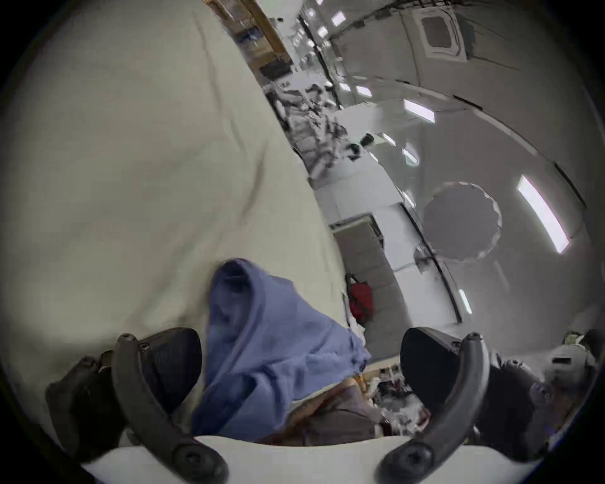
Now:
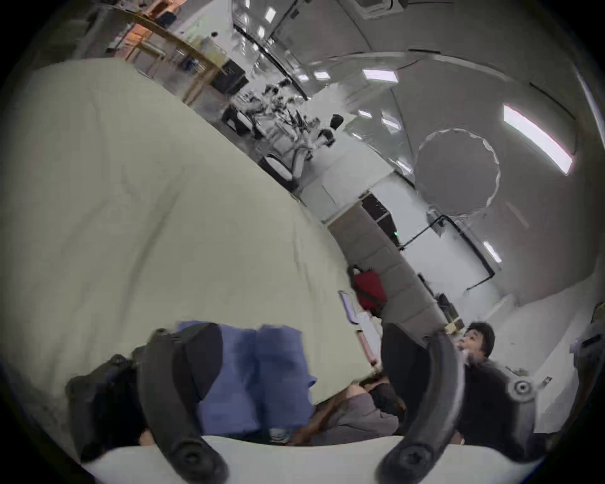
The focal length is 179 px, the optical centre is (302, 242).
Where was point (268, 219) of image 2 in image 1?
[306, 209]
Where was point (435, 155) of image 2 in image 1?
[447, 200]
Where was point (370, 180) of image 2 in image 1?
[377, 203]
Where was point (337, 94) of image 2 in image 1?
[372, 114]
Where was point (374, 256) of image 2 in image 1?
[370, 272]
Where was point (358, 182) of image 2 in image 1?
[366, 201]
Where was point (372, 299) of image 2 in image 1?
[362, 308]
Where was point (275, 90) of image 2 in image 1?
[319, 91]
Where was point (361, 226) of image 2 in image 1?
[367, 242]
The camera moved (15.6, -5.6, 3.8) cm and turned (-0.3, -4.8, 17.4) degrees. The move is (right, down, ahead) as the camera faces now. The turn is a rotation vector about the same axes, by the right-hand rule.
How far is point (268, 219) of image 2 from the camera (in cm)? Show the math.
Match in image 1: (306, 209)
Lens distortion: small
Without the rotation = (306, 209) rotated by (0.3, 4.8, -17.4) degrees = (311, 206)
Parallax in x = 311 − 268 = 43 px
Pixels from centre = 311 − 302 = 9 px
Depth = (focal length × move right − pixels from centre × move ahead) ÷ parallax = (179 × 15.6 − 9 × 3.8) ÷ 43 = (2792.4 − 34.2) ÷ 43 = 2758.2 ÷ 43 = 64.1 cm
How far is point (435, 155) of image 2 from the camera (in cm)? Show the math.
Match in image 1: (447, 200)
Lens distortion: too large to triangulate
Depth by eye ≈ 120.3 cm
